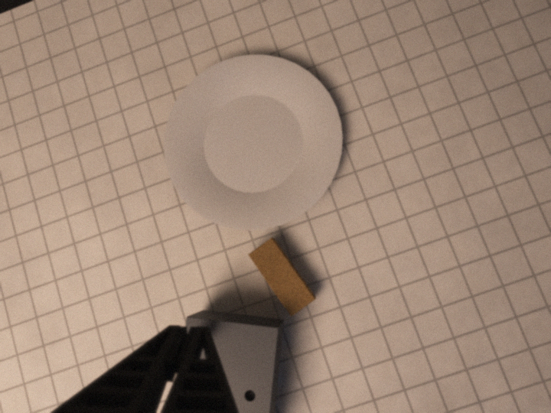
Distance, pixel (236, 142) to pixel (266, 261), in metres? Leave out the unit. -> 0.133
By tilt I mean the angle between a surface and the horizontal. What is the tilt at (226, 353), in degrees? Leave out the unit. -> 0
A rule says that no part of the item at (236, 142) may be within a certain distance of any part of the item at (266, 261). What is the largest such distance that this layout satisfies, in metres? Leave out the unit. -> 0.010
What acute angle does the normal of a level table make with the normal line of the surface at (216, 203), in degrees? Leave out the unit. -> 12
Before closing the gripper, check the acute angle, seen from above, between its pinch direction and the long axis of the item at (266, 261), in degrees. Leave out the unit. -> 52
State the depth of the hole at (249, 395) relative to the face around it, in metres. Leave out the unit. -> 0.010
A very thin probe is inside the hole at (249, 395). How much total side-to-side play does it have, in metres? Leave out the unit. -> 0.010
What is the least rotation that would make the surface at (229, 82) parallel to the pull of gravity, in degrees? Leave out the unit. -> 76
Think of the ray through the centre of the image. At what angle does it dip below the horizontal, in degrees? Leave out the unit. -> 81
